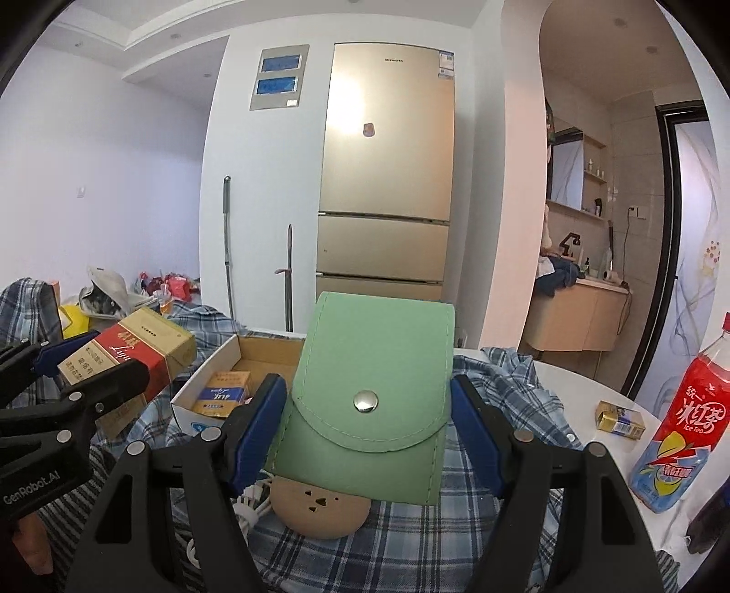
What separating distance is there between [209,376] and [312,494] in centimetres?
20.1

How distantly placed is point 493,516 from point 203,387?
33.2 cm

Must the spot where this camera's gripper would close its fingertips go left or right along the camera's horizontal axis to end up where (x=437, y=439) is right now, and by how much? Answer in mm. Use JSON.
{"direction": "right", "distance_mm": 28}

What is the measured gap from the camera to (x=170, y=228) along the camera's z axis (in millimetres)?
2640

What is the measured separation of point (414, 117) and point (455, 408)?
1.149m

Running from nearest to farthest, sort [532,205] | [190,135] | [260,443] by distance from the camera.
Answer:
1. [260,443]
2. [532,205]
3. [190,135]

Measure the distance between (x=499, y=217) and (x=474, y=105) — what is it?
848 millimetres

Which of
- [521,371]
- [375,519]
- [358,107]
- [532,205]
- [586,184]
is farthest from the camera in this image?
[586,184]

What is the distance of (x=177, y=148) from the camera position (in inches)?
93.79

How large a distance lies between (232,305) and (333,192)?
1.132 m

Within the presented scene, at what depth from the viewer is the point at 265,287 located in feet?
5.542

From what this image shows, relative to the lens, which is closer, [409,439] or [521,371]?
[409,439]

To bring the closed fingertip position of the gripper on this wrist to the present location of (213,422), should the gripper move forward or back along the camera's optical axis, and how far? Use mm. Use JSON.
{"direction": "forward", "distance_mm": 85}

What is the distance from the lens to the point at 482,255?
1.301 meters

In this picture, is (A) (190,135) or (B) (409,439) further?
(A) (190,135)

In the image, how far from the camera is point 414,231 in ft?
3.482

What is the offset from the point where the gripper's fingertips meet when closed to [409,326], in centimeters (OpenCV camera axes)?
(2.0, -2.6, 0.1)

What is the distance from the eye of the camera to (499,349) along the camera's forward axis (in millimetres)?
473

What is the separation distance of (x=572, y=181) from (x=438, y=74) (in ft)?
4.213

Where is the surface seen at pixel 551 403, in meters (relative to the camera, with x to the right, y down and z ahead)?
(0.244, 0.129, 0.289)

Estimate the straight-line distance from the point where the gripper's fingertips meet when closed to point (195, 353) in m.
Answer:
0.114

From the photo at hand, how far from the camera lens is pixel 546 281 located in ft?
3.774

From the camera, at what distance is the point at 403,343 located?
4.91 inches

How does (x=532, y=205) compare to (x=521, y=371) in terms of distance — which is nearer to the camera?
(x=521, y=371)

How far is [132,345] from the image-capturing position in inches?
4.93

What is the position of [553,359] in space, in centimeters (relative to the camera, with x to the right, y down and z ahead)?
(140.5, 40.5, 171.0)

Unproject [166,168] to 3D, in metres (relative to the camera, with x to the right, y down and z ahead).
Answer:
(-2.251, -1.556, 2.326)
